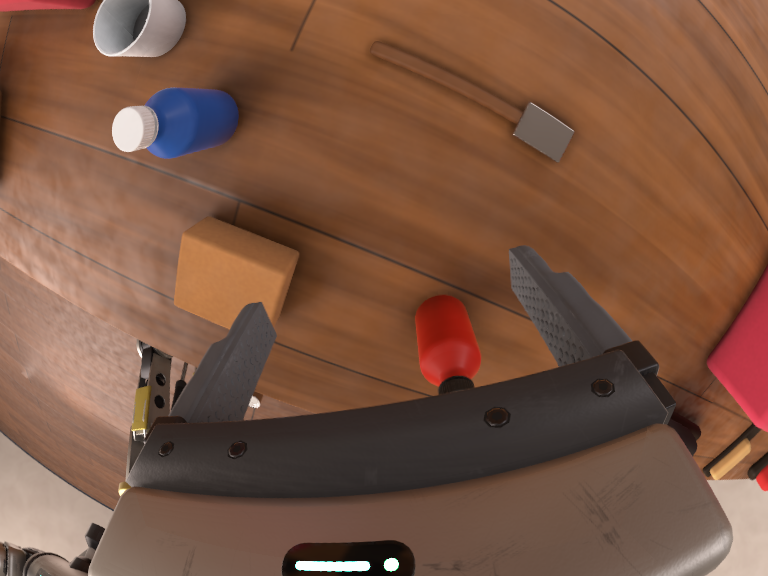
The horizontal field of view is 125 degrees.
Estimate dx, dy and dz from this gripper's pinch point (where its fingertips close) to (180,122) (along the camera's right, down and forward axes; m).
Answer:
(-0.133, -0.111, 0.033)

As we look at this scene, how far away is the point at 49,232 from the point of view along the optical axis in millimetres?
307

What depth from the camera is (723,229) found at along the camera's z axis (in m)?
0.288

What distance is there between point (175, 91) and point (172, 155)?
45 mm

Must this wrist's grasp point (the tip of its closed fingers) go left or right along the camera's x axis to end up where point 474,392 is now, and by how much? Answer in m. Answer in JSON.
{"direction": "right", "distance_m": 0.016}

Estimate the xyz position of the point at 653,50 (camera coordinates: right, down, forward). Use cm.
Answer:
(25.7, -22.7, 21.0)

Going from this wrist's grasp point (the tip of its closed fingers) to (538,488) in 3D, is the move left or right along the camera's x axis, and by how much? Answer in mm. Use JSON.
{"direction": "right", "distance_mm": 21}

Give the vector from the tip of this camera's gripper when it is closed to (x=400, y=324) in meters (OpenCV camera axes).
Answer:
(0.016, 0.034, 0.202)

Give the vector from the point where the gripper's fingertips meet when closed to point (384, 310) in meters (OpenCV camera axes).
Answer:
(0.000, 0.019, 0.195)

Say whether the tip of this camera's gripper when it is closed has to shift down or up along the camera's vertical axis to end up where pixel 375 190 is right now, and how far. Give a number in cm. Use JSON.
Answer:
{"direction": "up", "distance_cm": 8.6}

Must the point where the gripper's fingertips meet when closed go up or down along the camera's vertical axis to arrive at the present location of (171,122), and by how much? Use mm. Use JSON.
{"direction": "up", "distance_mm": 110}

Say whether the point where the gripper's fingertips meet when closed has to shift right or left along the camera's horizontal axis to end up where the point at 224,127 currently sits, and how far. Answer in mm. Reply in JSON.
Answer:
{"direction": "left", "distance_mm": 127}

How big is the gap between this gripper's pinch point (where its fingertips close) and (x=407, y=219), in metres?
0.165

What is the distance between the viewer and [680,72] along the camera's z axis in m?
0.215

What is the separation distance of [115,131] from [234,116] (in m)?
0.113

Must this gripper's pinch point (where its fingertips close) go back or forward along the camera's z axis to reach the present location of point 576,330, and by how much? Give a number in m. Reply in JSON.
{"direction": "back", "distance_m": 0.065}

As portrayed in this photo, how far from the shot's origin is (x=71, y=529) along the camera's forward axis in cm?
222.2

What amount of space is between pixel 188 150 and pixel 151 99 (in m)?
0.048

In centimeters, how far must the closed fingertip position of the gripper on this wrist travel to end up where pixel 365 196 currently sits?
16.4

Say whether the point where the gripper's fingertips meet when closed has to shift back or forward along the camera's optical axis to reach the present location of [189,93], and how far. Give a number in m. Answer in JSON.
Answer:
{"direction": "forward", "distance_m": 0.036}
